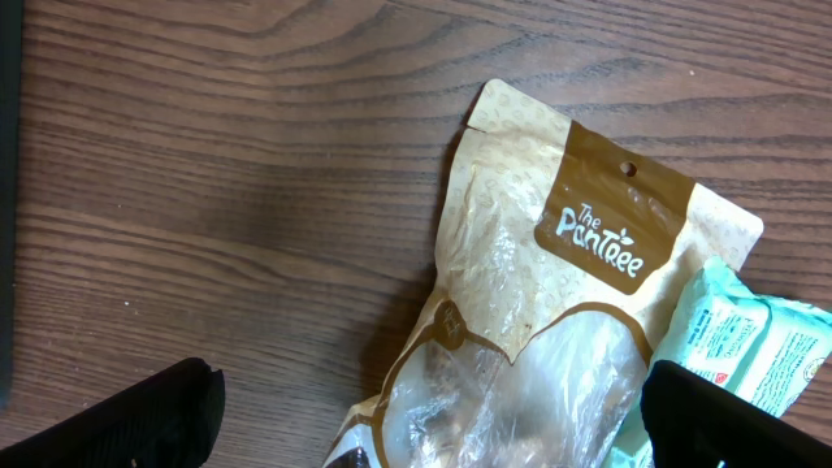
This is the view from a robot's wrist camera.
Question: Determine whether the tan Pantree snack bag seen at 581,229 lies to the right or left of the gripper in image coordinates.
Answer: right

Question: quick one: does the teal wipes pack seen at 746,338 have to move left or right to line up with the gripper?
Answer: left

Question: Does a forward translation of 4.7 centimeters carry the gripper's fingertips past the point level with the teal wipes pack seen at 746,338?
Answer: no

Question: From the teal wipes pack seen at 746,338, is the tan Pantree snack bag seen at 581,229 down or up in the frame?
Answer: up

